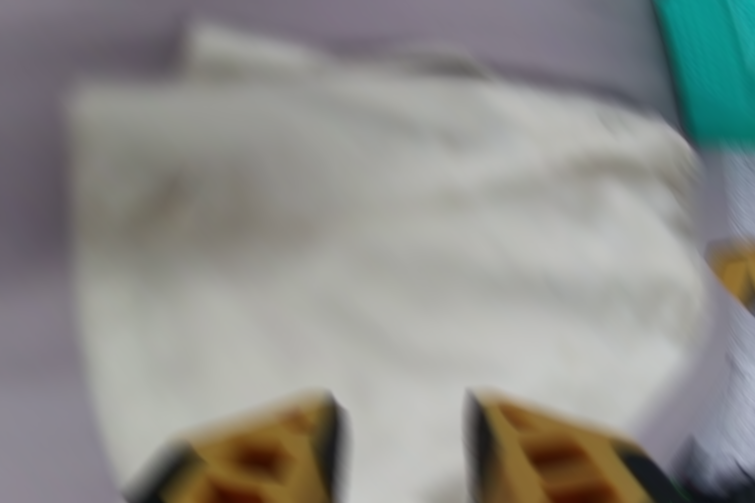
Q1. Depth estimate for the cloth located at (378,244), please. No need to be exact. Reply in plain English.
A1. 20 centimetres.

